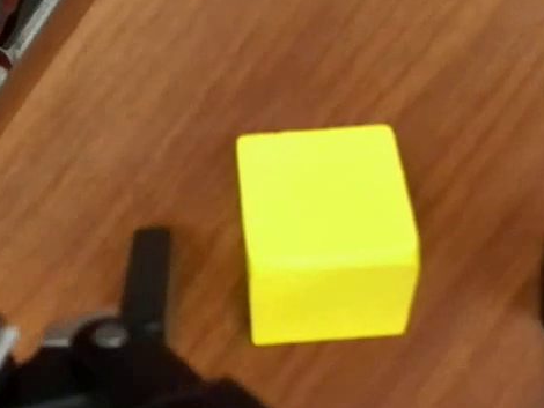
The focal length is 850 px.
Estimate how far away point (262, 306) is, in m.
0.15
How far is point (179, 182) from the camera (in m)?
0.17
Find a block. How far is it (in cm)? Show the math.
Pixel: (325, 199)
Edge pixels: (322, 130), (339, 339)
Span in the image = √((339 - 322)² + (339 - 130)²) = 210 px
Actual span ≈ 4.0 cm
Distance from the camera = focal length × actual span / span in the image = 850 × 4.0 / 210 = 16.2 cm
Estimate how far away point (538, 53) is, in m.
0.16
